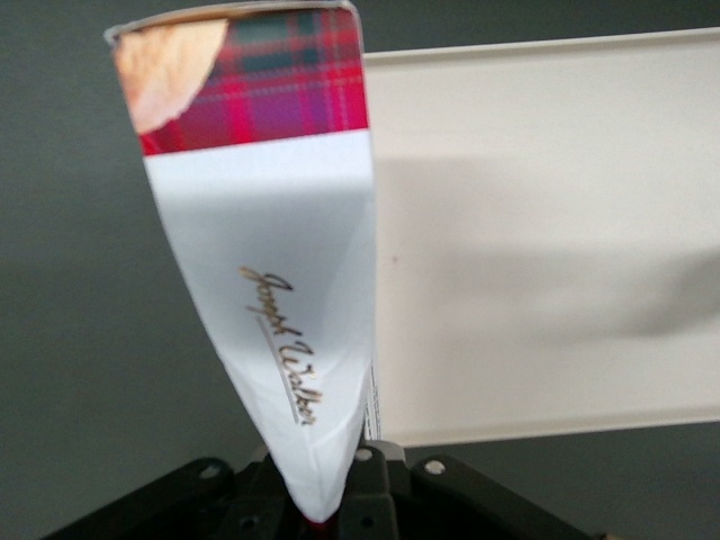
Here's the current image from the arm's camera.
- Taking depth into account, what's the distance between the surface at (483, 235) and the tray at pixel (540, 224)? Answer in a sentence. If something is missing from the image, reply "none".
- The distance of the surface at (483, 235) from the tray at pixel (540, 224) is about 40 mm.
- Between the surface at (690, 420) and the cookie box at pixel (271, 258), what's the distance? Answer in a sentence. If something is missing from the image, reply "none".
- The vector from the surface at (690, 420) to the cookie box at pixel (271, 258) has a length of 381 mm.
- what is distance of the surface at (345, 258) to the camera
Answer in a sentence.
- The surface at (345, 258) has a depth from the camera of 89 mm.
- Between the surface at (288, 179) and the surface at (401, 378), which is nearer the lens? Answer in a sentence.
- Comparing the surface at (401, 378) and the surface at (288, 179), the smaller distance from the camera belongs to the surface at (288, 179).
